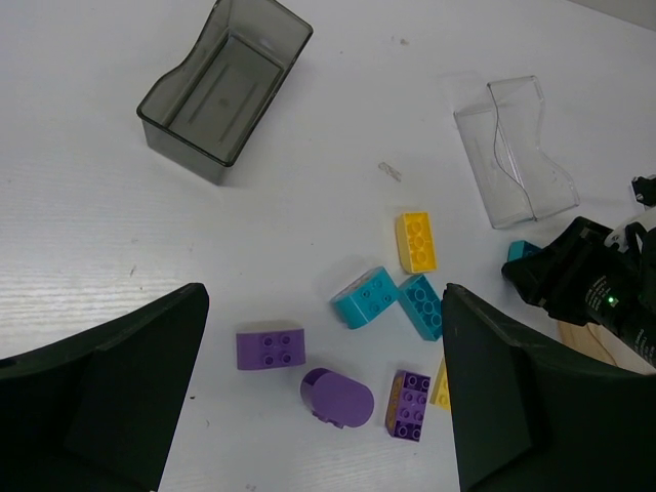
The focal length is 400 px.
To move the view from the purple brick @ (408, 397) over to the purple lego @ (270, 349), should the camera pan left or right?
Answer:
left
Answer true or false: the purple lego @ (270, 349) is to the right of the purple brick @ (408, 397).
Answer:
false
